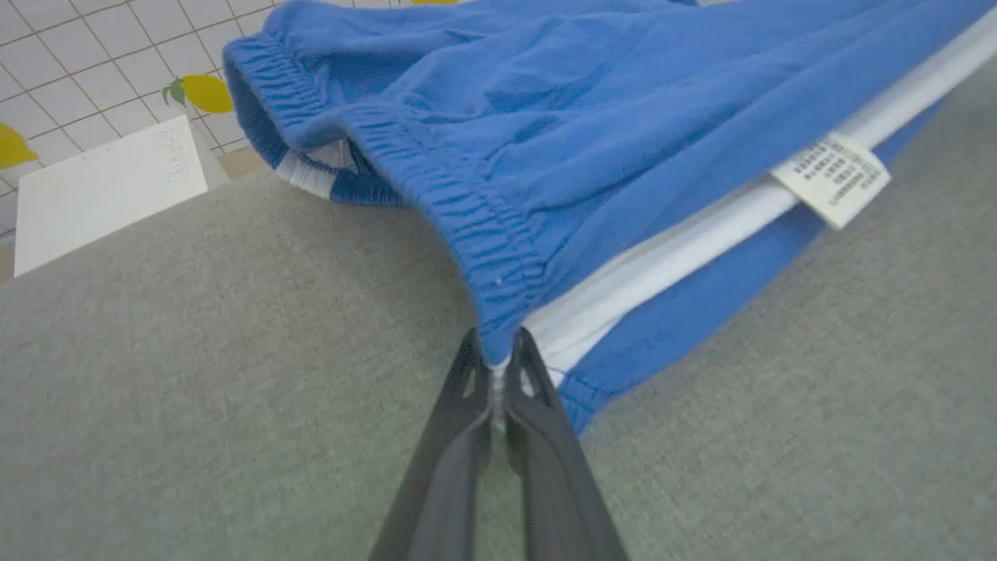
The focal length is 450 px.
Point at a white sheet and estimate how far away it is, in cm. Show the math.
Position in the image: (105, 192)
Edges: (15, 228), (205, 143)
Size in the image = √((205 − 15)² + (228 − 143)²) = 208 px
Actual size ≈ 25.1 cm
Distance = focal length × actual size / size in the image = 450 × 25.1 / 208 = 54.3 cm
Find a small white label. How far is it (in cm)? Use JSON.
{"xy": [831, 178], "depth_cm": 13.8}
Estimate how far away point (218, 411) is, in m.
0.133
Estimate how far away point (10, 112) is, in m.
0.495
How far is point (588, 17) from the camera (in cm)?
20.1
